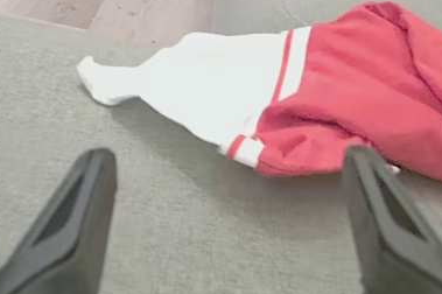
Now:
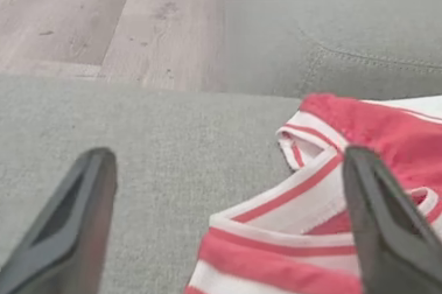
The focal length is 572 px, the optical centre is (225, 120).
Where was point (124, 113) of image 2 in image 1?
[116, 59]
